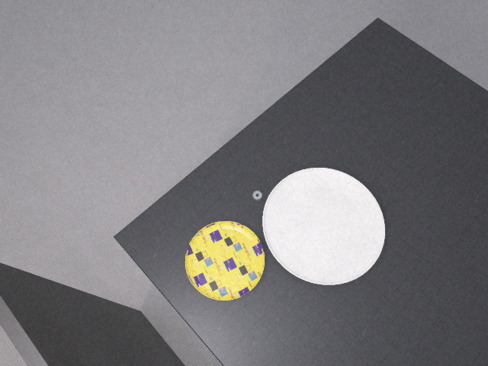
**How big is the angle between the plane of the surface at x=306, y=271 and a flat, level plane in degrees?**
19°.

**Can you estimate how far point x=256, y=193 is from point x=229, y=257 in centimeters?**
16.1 cm.

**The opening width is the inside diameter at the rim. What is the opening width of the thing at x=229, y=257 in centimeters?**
17.0 cm.

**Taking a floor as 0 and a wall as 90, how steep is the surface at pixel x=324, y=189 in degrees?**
2°.

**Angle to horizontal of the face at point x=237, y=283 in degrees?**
0°.

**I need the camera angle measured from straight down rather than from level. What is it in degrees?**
24°.

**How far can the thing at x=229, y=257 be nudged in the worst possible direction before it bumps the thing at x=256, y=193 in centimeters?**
6.9 cm.

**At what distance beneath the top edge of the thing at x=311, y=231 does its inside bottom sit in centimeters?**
1.9 cm.

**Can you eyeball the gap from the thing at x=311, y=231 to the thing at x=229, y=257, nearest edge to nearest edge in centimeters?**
1.2 cm.

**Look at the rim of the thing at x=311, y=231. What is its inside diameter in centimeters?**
26.8 cm.

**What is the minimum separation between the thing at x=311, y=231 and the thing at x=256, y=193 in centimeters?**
1.6 cm.

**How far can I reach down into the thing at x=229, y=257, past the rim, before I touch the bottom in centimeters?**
1.2 cm.

